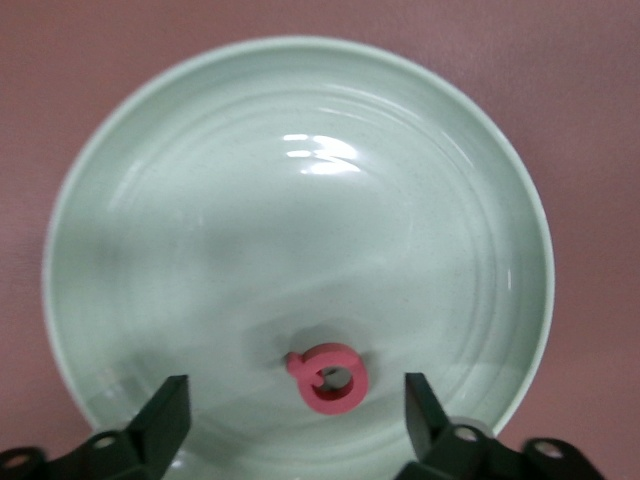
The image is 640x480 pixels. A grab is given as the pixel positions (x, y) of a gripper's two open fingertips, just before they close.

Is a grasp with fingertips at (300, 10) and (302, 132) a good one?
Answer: Yes

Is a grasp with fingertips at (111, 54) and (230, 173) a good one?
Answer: Yes

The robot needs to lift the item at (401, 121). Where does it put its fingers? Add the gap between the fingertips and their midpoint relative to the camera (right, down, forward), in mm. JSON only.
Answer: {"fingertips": [[303, 119], [304, 23]], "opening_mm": 35, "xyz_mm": [-7, -65, 149]}

